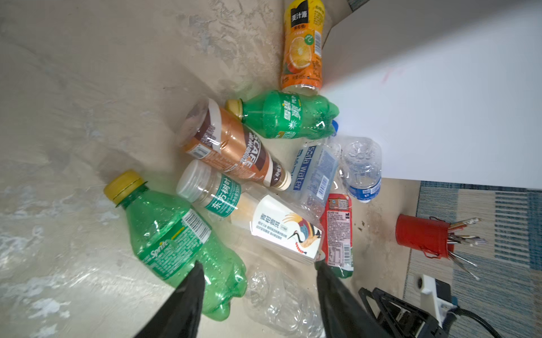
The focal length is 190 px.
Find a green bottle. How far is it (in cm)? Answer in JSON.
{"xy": [174, 240], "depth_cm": 16.6}
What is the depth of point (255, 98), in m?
0.241
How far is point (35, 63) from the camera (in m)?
0.157
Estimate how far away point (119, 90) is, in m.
0.190
